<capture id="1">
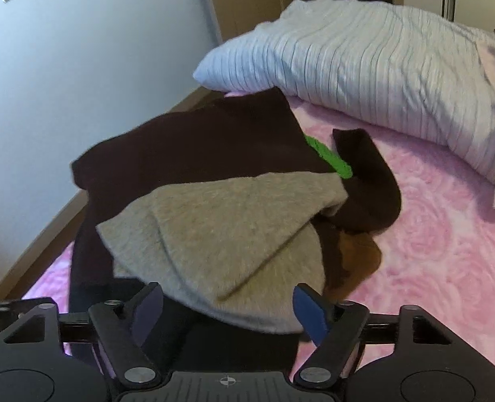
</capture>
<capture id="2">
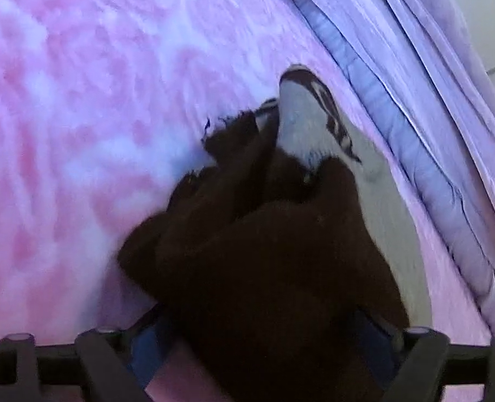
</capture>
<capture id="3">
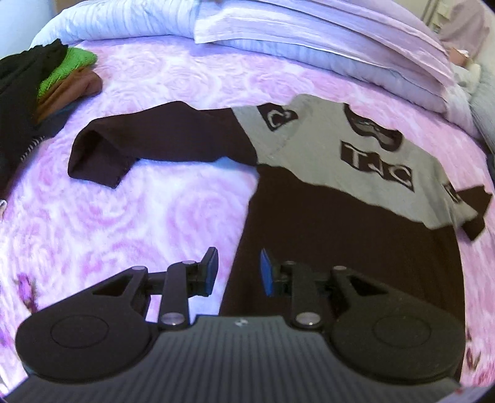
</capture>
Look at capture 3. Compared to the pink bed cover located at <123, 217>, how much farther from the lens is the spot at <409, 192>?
80 millimeters

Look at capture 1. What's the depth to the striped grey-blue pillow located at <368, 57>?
429 millimeters

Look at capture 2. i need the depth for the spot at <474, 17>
1765 millimeters

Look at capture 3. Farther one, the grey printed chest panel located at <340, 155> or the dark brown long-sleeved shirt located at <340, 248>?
the grey printed chest panel

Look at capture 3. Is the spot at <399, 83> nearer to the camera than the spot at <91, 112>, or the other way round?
the spot at <91, 112>

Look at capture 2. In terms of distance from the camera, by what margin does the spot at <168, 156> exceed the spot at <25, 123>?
66 millimeters

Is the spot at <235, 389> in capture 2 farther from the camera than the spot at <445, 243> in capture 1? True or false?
false

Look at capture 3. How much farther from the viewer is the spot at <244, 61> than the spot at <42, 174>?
220 millimeters

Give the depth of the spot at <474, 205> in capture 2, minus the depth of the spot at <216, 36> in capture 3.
291 millimeters

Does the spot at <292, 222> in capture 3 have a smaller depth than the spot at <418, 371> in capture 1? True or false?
false

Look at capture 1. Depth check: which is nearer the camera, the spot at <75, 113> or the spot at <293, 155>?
the spot at <293, 155>

